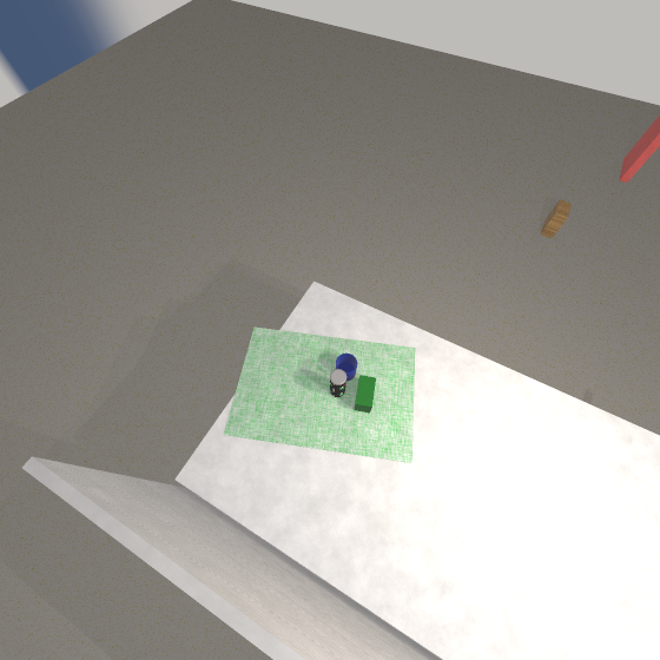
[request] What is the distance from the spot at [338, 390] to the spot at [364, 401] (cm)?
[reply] 8.9
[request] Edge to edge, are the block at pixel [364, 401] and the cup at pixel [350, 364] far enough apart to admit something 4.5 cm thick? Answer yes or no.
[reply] No
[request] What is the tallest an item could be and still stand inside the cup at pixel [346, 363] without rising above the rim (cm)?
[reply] 7.3
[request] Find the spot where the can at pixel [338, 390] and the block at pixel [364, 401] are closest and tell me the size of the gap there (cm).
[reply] 4.0
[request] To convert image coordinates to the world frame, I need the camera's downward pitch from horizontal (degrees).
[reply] 61
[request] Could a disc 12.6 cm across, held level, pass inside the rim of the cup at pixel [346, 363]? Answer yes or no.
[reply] No
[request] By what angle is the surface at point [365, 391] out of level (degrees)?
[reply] 0
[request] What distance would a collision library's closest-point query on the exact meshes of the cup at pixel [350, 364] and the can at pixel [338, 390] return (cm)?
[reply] 1.3
